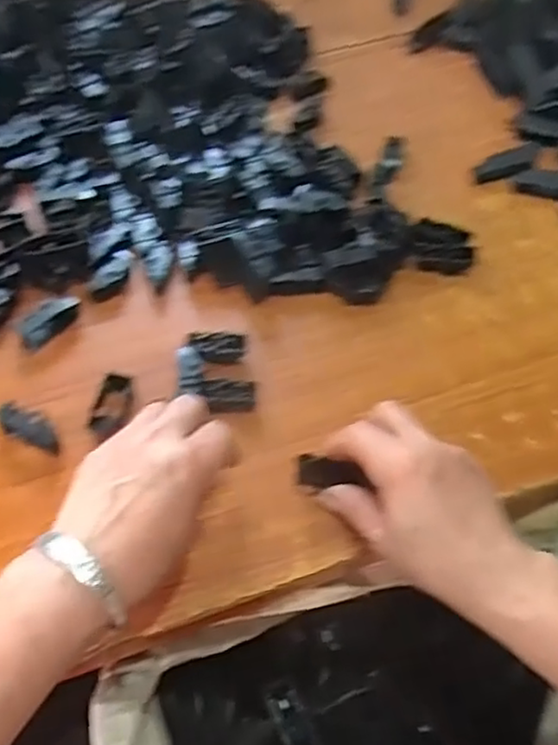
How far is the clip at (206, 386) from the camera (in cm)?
48.6
